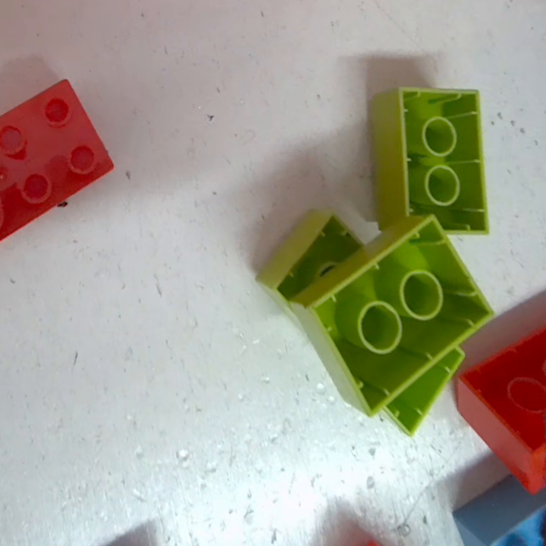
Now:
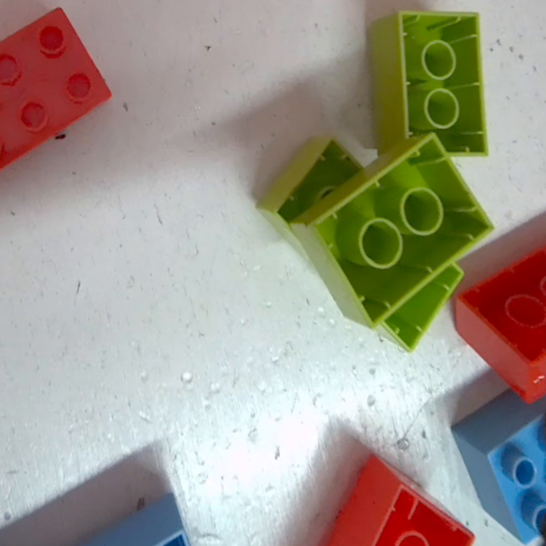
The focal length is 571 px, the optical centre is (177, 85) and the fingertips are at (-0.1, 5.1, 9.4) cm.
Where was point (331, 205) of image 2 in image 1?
[330, 287]
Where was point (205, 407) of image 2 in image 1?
[200, 486]
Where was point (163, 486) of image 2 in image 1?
out of view
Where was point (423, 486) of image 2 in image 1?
out of view
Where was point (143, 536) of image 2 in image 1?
out of view
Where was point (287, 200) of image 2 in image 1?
[286, 277]
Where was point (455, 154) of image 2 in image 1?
[456, 233]
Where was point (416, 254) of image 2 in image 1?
[416, 339]
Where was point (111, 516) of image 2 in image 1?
out of view
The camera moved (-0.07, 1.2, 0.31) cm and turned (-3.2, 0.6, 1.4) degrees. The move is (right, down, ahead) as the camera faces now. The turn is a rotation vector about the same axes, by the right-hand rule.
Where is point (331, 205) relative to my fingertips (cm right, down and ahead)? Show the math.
Match in image 1: (330, 287)
Lens distortion: small, but non-square pixels can throw off triangulation
Depth by eye ≈ 16.7 cm
Right of the camera ≈ 4.5 cm
Down from the camera ≈ 3.3 cm
Offset = (right, down, depth) − fingertips = (4.5, 3.3, 16.7) − (-0.1, 5.1, 9.4) = (4.6, -1.8, 7.3) cm
Would the fingertips close on that exact spot? no
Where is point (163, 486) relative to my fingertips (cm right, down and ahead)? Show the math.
Match in image 1: out of view, so can't triangulate
Depth by eye ≈ 19.0 cm
Right of the camera ≈ -0.5 cm
Down from the camera ≈ 12.5 cm
Offset = (right, down, depth) − fingertips = (-0.5, 12.5, 19.0) − (-0.1, 5.1, 9.4) = (-0.4, 7.4, 9.6) cm
Would the fingertips close on that exact spot? no
